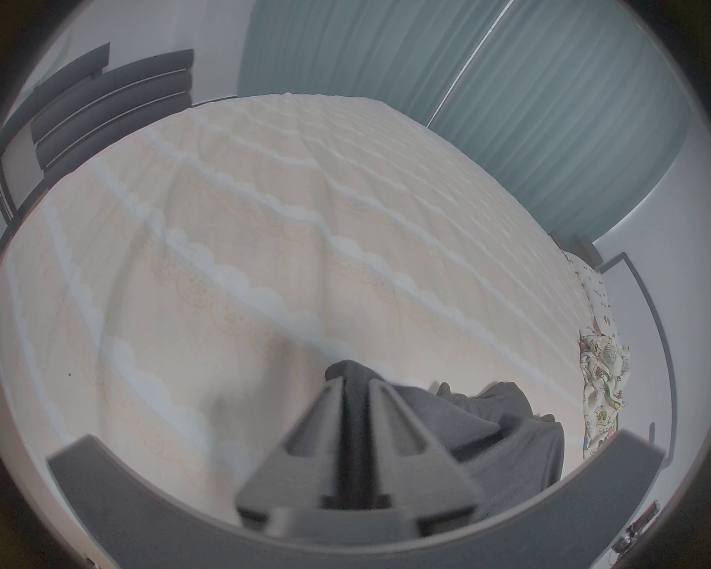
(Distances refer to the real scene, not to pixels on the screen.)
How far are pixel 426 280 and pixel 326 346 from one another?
0.11 meters

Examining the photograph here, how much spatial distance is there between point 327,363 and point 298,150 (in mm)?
240

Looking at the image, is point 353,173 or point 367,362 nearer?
point 367,362

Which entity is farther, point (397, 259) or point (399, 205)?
point (399, 205)

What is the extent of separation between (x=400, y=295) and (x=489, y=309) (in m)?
0.12

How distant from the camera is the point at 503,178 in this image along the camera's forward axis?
40.82 inches

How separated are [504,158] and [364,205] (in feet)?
4.82

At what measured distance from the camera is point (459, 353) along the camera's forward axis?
0.14m

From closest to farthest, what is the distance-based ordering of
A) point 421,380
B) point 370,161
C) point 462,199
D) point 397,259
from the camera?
1. point 421,380
2. point 397,259
3. point 370,161
4. point 462,199

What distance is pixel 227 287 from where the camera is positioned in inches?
4.02

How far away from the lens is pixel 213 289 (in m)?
0.10

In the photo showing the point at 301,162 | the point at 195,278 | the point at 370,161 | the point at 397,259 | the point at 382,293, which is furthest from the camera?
the point at 370,161

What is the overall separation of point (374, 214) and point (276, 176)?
0.10 m

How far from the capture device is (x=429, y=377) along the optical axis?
123 millimetres

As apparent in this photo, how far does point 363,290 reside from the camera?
0.14 m

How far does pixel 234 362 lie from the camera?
85mm

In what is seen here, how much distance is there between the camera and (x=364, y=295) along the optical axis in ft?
0.45

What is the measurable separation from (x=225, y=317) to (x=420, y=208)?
9.48 inches

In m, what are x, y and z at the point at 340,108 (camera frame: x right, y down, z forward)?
(-0.036, -0.471, 0.403)

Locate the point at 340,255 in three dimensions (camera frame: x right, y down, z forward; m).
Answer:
(-0.010, -0.022, 0.145)

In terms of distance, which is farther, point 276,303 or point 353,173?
point 353,173

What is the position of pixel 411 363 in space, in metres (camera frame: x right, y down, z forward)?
(0.039, 0.054, 0.123)

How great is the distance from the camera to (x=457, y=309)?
166mm
